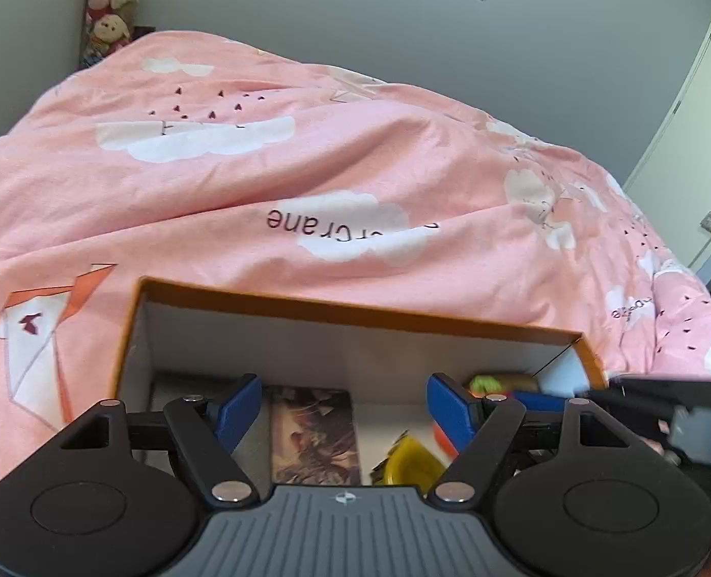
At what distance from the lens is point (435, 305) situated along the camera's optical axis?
34.1 cm

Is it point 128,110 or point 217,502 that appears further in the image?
point 128,110

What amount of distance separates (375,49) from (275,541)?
1.931m

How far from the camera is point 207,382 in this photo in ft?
0.710

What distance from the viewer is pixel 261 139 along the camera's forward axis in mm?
376

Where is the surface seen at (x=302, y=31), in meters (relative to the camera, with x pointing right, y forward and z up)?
(-0.240, 1.484, 1.211)

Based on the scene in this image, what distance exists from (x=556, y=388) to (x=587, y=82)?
85.68 inches

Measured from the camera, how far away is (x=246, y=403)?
0.382 feet

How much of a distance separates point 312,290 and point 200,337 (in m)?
0.143

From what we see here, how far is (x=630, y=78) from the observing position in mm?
1554

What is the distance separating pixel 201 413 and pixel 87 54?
2.014 meters

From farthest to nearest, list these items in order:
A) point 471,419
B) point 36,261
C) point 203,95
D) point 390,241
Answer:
point 203,95 > point 390,241 > point 36,261 > point 471,419

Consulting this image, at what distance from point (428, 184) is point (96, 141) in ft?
1.202

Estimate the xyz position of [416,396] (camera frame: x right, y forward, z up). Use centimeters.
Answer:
(4.7, 28.1, -8.3)

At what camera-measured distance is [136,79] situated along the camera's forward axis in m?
0.492

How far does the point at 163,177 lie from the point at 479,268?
317 millimetres

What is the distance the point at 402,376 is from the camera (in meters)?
0.251

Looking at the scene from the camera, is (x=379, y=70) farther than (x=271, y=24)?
Yes

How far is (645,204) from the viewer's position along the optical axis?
1.888 m

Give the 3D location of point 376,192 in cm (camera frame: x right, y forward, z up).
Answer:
(2.2, 38.5, 9.9)

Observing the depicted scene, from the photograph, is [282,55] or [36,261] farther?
[282,55]

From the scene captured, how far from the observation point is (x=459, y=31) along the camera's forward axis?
4.914 feet

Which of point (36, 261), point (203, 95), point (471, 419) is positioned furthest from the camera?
point (203, 95)
